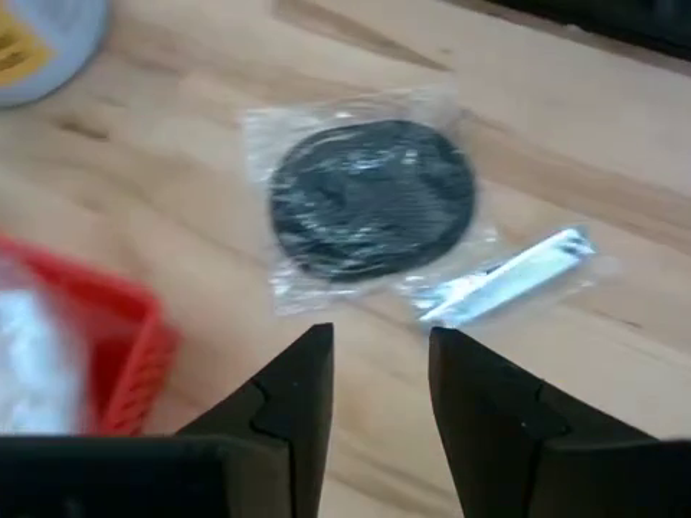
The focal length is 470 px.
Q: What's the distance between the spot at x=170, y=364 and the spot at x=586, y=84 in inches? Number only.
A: 9.7
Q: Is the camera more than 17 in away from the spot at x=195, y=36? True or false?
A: false
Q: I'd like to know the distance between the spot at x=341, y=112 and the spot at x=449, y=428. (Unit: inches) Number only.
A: 7.2
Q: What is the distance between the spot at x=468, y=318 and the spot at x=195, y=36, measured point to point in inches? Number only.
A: 8.2
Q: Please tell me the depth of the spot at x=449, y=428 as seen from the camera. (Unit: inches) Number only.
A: 3.6
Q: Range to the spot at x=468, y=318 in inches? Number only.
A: 8.2
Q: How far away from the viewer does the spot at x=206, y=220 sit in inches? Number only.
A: 9.0
